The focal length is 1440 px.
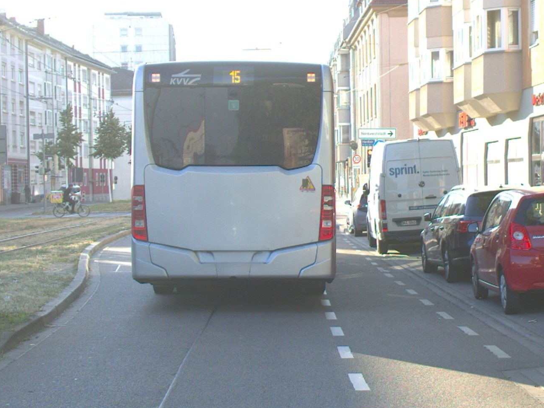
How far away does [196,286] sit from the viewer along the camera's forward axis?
18627 mm

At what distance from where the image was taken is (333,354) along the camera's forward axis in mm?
13334

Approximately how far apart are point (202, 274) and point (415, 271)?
950 centimetres

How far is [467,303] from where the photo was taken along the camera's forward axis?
746 inches

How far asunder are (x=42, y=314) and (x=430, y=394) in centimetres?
628

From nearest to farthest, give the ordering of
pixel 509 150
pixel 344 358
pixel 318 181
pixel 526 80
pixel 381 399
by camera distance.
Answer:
pixel 381 399
pixel 344 358
pixel 318 181
pixel 526 80
pixel 509 150

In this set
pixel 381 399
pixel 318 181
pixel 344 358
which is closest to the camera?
pixel 381 399

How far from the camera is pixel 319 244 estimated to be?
17328mm

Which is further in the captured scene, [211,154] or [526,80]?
[526,80]

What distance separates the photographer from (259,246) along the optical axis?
681 inches

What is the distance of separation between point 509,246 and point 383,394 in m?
6.81

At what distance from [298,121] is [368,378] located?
20.2ft

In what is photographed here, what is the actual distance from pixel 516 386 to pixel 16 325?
5.76 m

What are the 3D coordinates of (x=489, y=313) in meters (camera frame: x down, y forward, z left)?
(1.33, 17.61, -2.66)

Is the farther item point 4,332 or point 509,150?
point 509,150

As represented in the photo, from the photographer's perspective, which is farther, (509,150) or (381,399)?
(509,150)

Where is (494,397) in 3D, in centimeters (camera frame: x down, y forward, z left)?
(141, 1057, -164)

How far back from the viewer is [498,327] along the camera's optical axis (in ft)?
51.8

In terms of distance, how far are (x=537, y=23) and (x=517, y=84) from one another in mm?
1815

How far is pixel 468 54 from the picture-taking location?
153 feet

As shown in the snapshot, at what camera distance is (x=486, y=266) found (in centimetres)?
1948

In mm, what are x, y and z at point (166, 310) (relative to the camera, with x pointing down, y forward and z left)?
(1322, 18107, 1325)

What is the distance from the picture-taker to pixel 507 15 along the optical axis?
1659 inches
